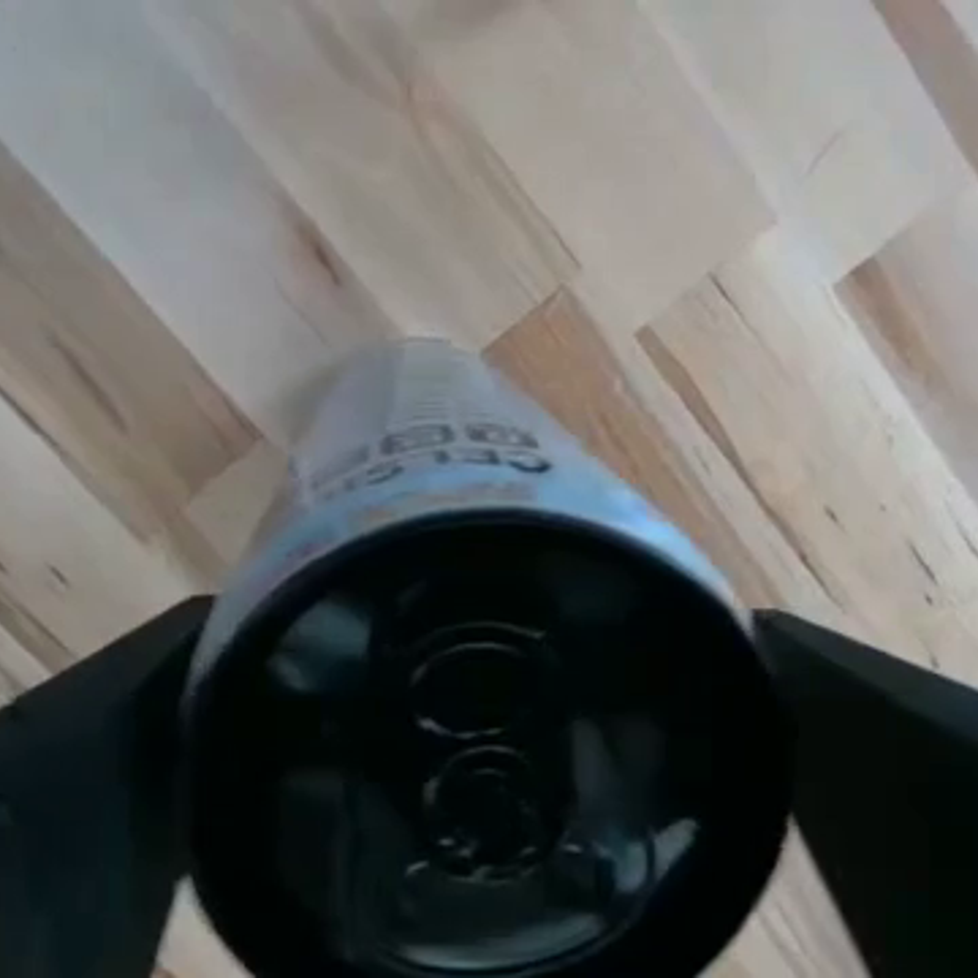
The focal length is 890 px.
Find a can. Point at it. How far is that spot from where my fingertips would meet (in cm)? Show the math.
Where the fingertips would meet: at (507, 640), depth: about 10.9 cm
Can: at (490, 732), depth: about 7.5 cm
Forward = object depth - fingertip depth = 7.5 - 10.9 = -3.4 cm
Right of the fingertips: about -0.5 cm
Down from the fingertips: about 0.2 cm
Distance = sqrt(forward^2 + right^2 + down^2) = sqrt((-3.4)^2 + (-0.5)^2 + 0.2^2) = 3.4 cm
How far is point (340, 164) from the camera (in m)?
0.211
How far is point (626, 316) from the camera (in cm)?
22.3
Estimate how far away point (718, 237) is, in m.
0.219
